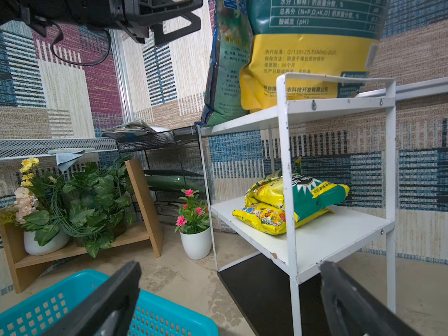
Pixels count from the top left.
Question: The barcode: still ahead of the fingertips after they advance 5.7 inches in the direction they face?
Answer: Yes

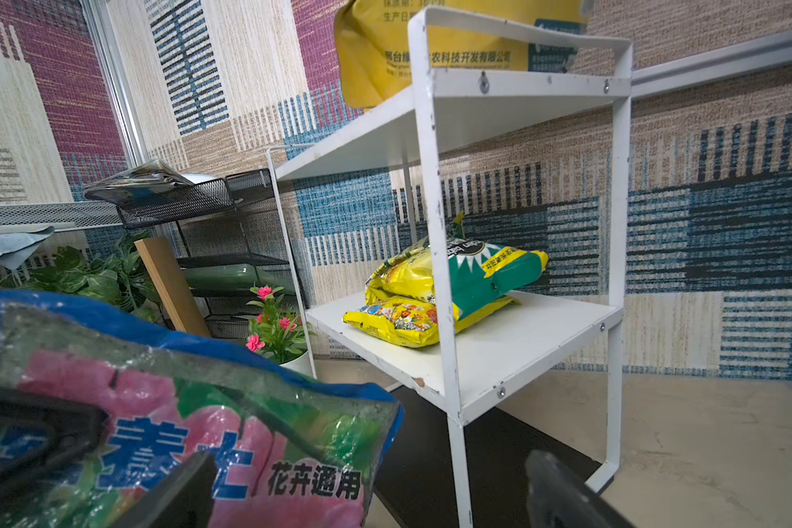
Question: The yellow fertilizer bag at x=371, y=22: still ahead of the fingertips after they advance 3.5 inches in the direction they face?
Answer: Yes

